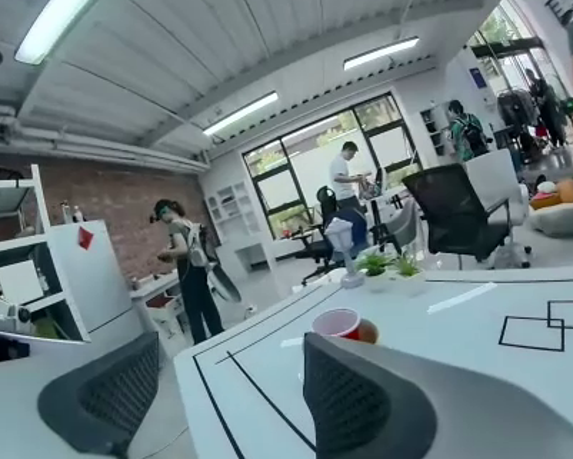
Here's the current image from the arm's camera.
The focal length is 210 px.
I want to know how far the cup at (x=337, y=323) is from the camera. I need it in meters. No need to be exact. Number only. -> 0.33
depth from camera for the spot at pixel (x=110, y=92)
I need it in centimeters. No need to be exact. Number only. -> 156
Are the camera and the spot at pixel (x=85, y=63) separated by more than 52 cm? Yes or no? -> Yes
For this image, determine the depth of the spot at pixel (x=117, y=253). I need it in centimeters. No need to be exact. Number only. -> 208
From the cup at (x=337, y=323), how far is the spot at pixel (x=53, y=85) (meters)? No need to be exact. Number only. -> 2.63
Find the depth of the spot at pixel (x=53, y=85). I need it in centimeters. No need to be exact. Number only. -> 99
